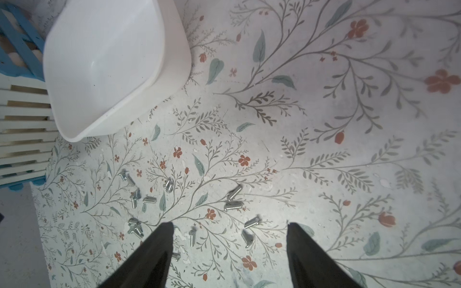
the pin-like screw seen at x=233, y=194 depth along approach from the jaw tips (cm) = 9.3
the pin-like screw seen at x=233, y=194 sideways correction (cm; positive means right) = 0.4
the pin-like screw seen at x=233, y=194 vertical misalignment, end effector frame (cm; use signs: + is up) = -6.1
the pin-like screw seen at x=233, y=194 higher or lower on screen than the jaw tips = higher
